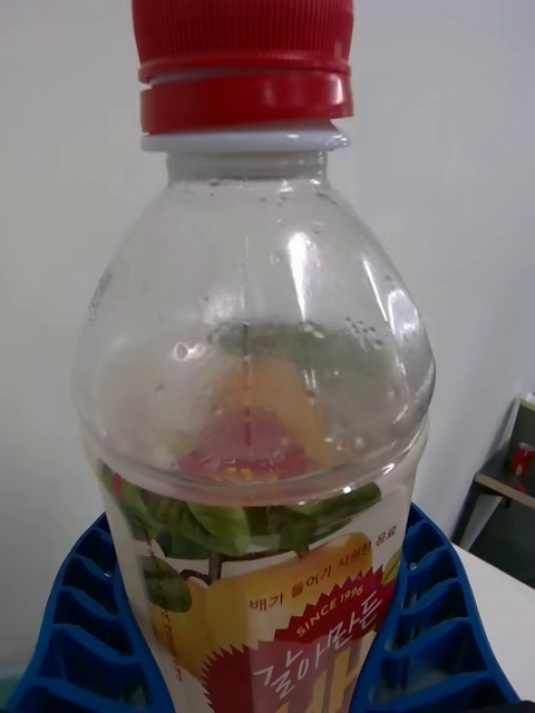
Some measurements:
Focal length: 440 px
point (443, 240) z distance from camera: 49.0 cm.
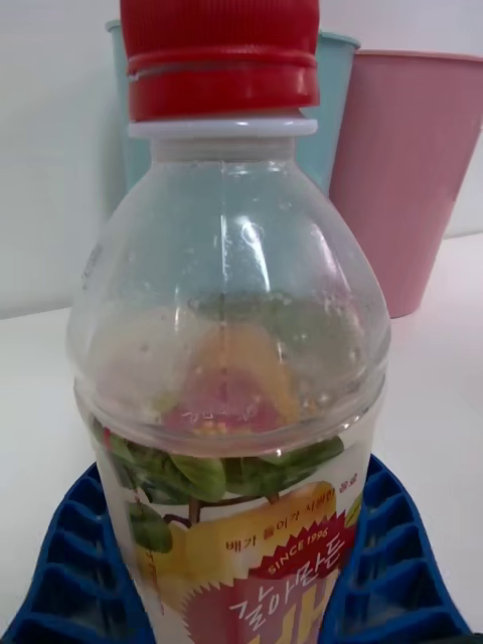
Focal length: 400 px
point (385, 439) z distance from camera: 26.1 cm.
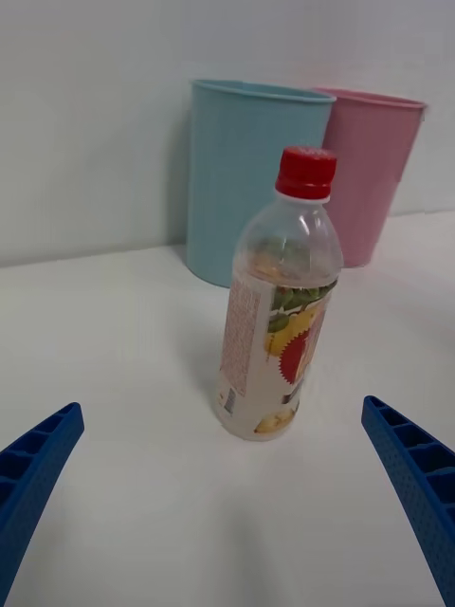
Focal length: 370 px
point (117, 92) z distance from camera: 43.1 cm.
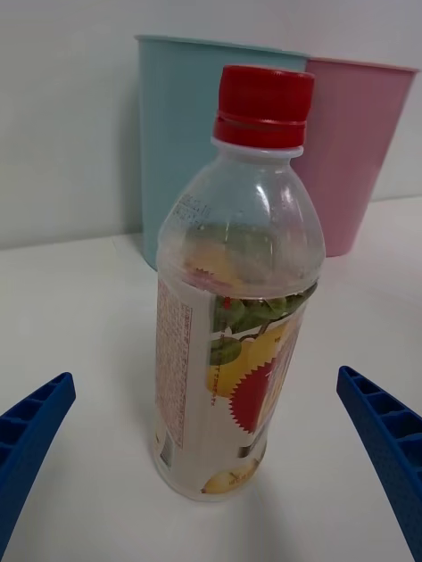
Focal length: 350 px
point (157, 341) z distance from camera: 17.0 cm.
